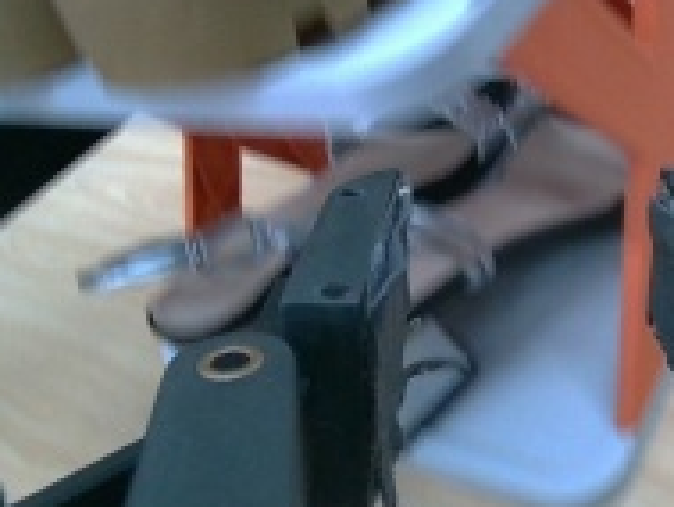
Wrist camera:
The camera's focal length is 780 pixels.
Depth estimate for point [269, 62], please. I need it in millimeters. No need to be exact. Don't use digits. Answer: one hundred seventy-two millimetres
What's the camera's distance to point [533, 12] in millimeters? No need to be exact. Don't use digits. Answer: one hundred sixty-nine millimetres
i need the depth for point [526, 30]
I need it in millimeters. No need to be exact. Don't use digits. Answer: one hundred eighty millimetres
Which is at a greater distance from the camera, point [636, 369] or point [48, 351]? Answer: point [48, 351]
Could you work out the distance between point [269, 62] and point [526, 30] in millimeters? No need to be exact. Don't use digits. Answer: sixty-two millimetres
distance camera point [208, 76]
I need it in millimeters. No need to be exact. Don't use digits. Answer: one hundred seventy-eight millimetres
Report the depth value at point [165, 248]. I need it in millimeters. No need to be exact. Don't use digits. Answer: three hundred sixteen millimetres
